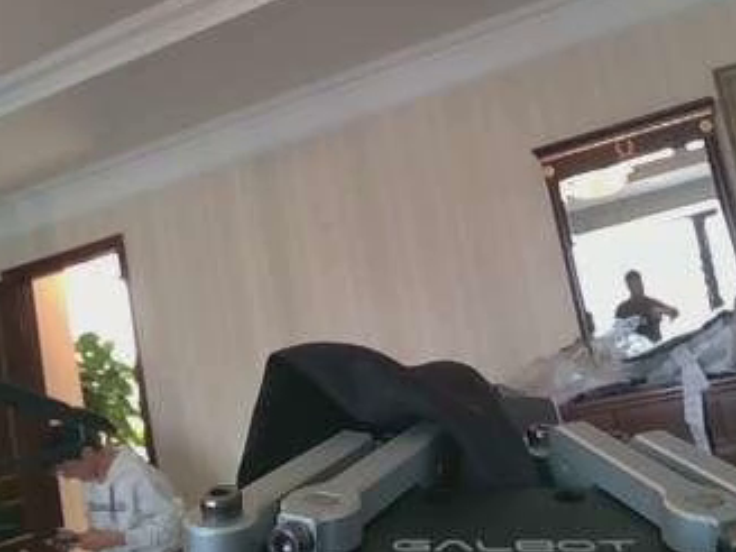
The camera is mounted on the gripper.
Operator: Is the surface at column 10, row 209 nearer to the point the photo was taken from than the surface at column 690, row 153? Reply YES or NO.
Robot: NO
Operator: Tell me the distance from the viewpoint to the surface at column 86, row 225. I need it in m. Reply in plain English.
Robot: The surface at column 86, row 225 sits about 5.00 meters away.
Operator: Quick one: depth of the surface at column 155, row 171? I need it in m. Reply in plain English.
Robot: The surface at column 155, row 171 sits about 4.74 meters away.
Operator: the surface at column 319, row 301 further from lens than the surface at column 84, row 70
Reply YES or NO.
Robot: YES
Operator: How far does the surface at column 84, row 97 lie from the point of view of this shot? I need it in m. Reply in plain English.
Robot: Roughly 3.81 meters from the viewpoint.
